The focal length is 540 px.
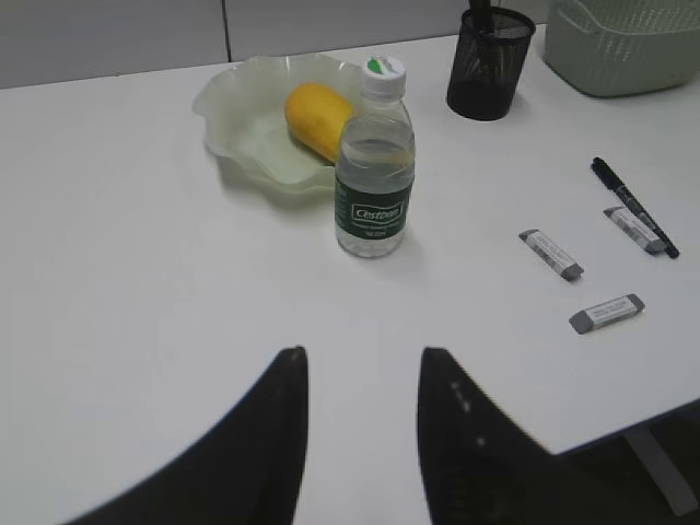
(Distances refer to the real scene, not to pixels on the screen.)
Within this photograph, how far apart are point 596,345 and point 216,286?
306 mm

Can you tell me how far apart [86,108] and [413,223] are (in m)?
0.382

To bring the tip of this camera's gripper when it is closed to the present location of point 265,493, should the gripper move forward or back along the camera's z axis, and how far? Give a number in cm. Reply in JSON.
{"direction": "back", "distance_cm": 4.6}

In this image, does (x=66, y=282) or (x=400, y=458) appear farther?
(x=66, y=282)

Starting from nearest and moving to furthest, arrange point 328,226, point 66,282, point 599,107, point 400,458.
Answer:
point 400,458 < point 66,282 < point 328,226 < point 599,107

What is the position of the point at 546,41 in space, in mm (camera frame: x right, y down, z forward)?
(255, -263, 706)

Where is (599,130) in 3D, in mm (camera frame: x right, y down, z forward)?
(288, -129, 625)

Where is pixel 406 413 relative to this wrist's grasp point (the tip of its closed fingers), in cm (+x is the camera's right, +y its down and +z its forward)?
(3.7, 8.7, 25.4)

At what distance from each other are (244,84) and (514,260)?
1.091 ft

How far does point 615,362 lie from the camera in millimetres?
413

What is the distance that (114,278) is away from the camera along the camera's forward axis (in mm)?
439

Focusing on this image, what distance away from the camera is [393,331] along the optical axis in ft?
1.377

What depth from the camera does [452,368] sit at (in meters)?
0.105

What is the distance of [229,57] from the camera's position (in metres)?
0.678

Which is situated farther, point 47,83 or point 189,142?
point 47,83

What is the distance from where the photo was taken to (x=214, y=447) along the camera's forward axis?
79 mm

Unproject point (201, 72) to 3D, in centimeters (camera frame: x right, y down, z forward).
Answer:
(-18.1, -20.7, 65.8)

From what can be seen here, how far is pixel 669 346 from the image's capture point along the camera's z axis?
427 mm

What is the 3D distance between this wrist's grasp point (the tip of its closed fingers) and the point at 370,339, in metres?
0.297

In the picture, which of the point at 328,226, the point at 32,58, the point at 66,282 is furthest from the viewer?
the point at 32,58

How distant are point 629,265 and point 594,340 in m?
0.099

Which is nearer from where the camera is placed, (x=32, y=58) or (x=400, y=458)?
(x=400, y=458)

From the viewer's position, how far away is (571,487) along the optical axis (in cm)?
6.9

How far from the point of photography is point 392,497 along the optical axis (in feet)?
1.106

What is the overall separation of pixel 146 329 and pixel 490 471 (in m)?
0.379

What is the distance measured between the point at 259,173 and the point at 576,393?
1.046 feet

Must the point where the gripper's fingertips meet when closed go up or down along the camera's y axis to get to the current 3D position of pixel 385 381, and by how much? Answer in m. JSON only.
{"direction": "down", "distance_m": 0.069}
